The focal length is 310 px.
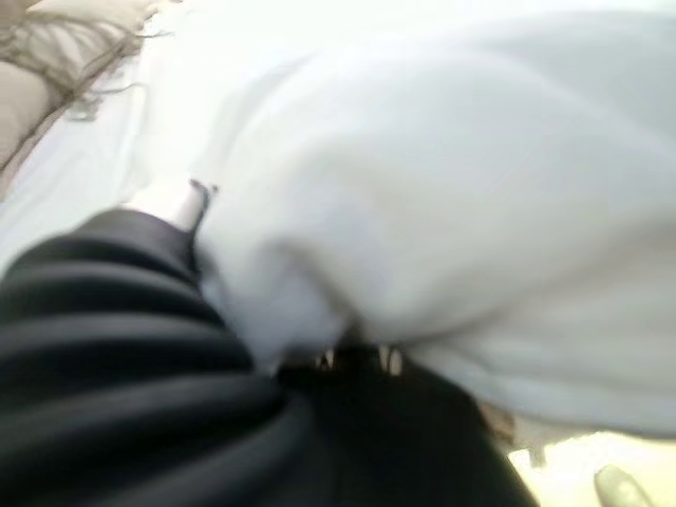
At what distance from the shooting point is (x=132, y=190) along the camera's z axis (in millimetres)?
489

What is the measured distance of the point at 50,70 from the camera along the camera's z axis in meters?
0.748

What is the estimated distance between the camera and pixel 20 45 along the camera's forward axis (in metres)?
0.737

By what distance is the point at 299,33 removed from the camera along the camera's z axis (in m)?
0.503
